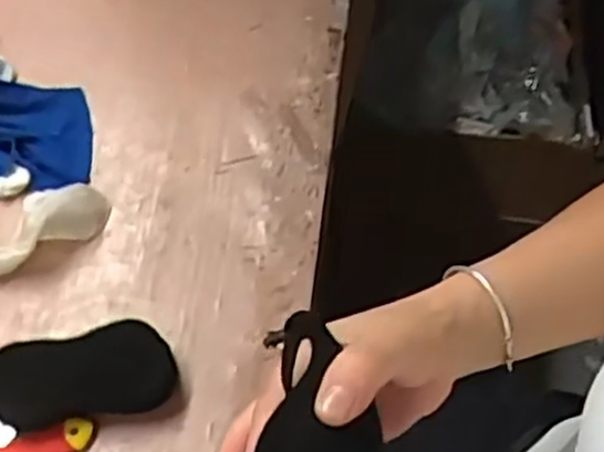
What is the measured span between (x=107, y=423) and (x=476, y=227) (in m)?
0.749

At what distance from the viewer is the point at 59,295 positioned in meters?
0.673

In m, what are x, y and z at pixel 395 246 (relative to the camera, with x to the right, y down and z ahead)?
(0.131, 0.030, 1.199)

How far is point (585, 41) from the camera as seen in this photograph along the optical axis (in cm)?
129.4

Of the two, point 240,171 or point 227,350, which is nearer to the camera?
point 227,350

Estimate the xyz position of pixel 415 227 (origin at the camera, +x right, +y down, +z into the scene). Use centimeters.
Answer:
(15.8, 0.2, 119.1)

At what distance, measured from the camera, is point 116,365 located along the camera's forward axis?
1.997ft

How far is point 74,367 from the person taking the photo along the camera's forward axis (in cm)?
60.3

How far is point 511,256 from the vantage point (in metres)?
0.457

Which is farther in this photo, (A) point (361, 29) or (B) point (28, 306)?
(A) point (361, 29)

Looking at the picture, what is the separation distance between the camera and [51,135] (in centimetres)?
73.5

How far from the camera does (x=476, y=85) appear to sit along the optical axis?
48.36 inches

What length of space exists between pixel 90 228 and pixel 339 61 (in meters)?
0.281

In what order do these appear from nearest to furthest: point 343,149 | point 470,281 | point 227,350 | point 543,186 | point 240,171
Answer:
point 470,281
point 227,350
point 240,171
point 343,149
point 543,186

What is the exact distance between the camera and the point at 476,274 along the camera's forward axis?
1.474 feet

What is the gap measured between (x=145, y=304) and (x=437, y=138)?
0.592 meters

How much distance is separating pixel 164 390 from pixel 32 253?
0.166 meters

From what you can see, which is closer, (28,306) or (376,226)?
(28,306)

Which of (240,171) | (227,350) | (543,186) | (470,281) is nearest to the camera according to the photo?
(470,281)

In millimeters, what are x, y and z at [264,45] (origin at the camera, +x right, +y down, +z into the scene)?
(-34, -167, 801)

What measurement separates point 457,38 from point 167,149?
598 millimetres

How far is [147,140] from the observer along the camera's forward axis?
75.2 cm

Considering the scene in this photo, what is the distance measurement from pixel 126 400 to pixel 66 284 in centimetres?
11.9
